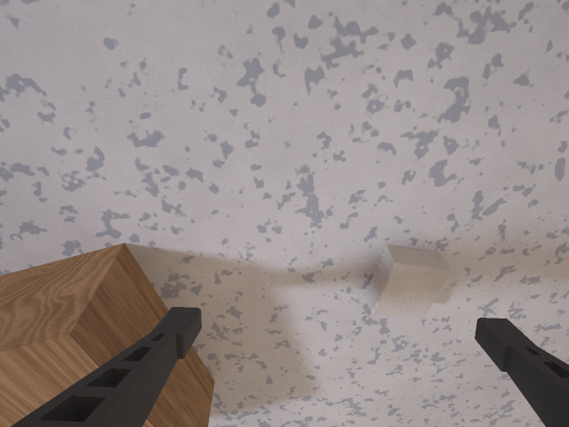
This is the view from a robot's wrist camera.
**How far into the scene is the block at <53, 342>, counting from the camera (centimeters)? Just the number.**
9.9

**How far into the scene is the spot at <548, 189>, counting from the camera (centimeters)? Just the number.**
12.8

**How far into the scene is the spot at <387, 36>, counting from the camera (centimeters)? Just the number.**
10.0

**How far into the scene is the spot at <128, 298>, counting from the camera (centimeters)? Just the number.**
12.7

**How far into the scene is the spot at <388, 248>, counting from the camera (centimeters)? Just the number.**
13.6

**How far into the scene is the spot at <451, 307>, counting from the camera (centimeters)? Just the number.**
15.8

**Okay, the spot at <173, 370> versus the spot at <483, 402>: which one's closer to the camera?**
spot at <173, 370>

